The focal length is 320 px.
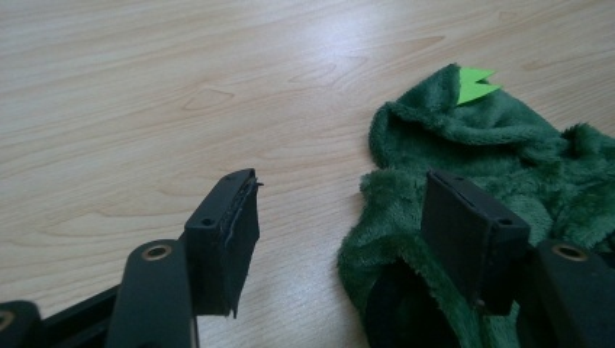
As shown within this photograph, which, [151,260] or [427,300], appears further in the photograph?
[427,300]

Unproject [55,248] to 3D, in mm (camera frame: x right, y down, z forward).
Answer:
(-115, 34, 142)

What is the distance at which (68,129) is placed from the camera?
17.6 cm

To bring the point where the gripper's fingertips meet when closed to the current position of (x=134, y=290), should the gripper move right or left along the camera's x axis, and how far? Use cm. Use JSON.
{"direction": "left", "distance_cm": 4.1}

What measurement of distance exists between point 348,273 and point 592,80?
241 mm

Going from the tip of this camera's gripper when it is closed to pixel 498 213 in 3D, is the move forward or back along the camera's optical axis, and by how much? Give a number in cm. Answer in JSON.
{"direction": "back", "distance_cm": 4.2}

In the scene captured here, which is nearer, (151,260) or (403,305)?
(151,260)

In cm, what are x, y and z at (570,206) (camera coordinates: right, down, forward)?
(12.3, 1.5, 14.6)

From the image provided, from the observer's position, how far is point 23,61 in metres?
0.201

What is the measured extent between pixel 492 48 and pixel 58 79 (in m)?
0.305

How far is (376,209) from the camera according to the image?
142mm

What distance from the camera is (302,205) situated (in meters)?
0.162

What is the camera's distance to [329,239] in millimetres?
153

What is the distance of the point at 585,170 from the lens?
0.152m

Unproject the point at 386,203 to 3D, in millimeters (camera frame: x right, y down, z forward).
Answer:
(35, 13, 142)

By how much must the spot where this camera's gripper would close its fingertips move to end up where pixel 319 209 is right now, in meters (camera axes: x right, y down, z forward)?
(-0.003, 0.011, 0.048)

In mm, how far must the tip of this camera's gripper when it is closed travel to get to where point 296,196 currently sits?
53

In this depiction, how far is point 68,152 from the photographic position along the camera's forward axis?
16.8cm

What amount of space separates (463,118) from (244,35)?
16.0 centimetres

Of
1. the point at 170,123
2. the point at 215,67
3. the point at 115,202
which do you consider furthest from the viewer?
the point at 215,67

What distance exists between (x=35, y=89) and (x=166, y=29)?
9.0 centimetres

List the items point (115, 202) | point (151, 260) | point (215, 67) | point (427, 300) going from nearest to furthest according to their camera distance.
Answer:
point (151, 260) → point (427, 300) → point (115, 202) → point (215, 67)

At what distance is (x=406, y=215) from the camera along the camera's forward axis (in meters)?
0.141

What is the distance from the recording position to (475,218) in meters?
0.073

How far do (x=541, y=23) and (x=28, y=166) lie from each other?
37.9 cm

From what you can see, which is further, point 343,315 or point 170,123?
point 170,123

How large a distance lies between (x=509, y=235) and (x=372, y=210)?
76 mm
